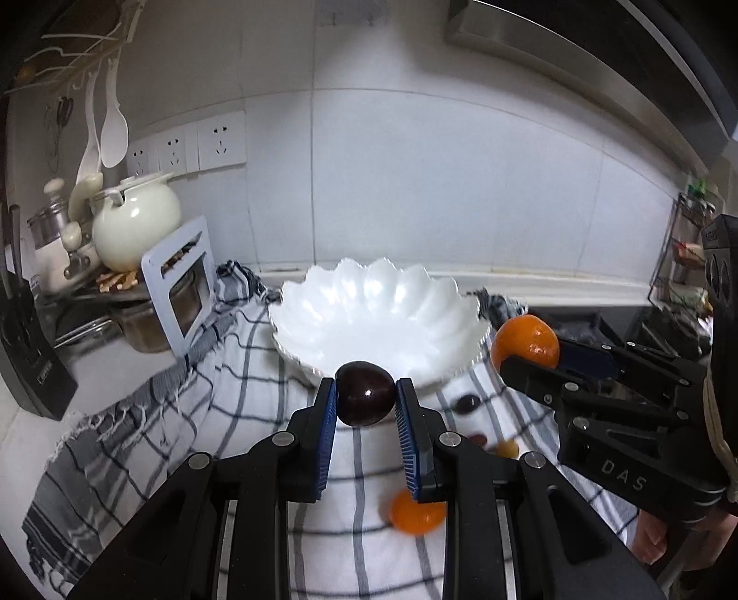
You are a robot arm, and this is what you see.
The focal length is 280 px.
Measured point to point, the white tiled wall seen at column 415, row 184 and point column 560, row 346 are 0.366 m apart.
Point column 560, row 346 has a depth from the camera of 0.150 m.
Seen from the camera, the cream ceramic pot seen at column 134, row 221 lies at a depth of 0.273 m.
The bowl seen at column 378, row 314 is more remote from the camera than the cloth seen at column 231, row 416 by 0.168 m.
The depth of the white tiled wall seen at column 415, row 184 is 0.429 m.
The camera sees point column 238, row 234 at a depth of 0.453 m.
